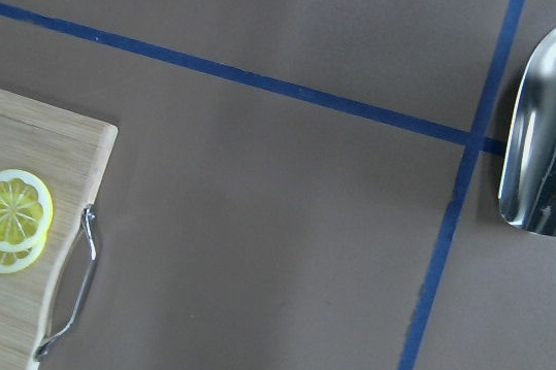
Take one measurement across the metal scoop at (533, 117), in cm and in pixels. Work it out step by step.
Physical size: about 12.3 cm
Endpoints: (533, 52), (533, 232)
Size in the image = 232 - 52 = 180 px
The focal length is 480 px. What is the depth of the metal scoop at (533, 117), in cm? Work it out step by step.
Depth = focal length * physical size / size in the image = 480 * 12.3 / 180 = 32.8 cm
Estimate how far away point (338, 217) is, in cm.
34.1
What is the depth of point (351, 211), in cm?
34.0
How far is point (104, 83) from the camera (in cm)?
36.8
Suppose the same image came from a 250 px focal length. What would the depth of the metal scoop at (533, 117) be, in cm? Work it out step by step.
Depth = focal length * physical size / size in the image = 250 * 12.3 / 180 = 17.1 cm
